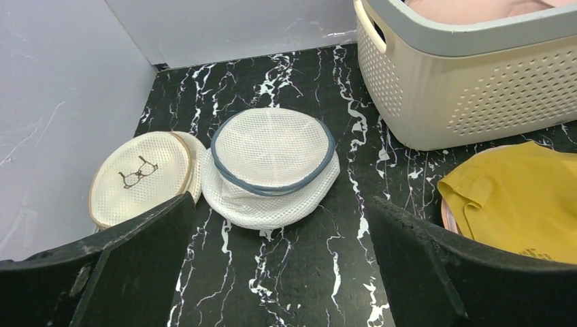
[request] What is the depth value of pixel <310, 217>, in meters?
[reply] ~0.380 meters
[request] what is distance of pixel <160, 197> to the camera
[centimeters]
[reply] ~41.0 centimeters
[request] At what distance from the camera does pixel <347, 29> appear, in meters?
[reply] ~0.551 meters
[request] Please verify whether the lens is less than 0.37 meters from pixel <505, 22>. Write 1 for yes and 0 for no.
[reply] 1
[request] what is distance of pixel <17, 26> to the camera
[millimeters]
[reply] ~379 millimeters
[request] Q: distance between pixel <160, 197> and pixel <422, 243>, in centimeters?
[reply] ~38.6 centimeters
